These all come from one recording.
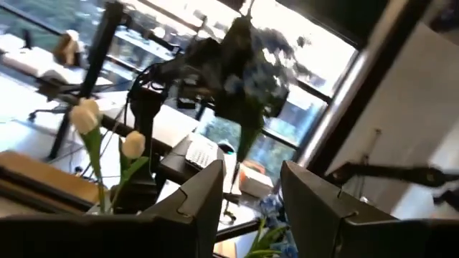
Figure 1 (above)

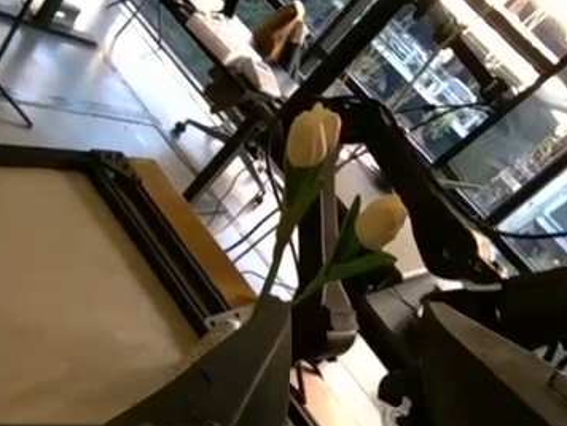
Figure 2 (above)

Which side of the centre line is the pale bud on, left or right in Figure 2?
right
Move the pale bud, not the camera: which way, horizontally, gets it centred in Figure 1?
right
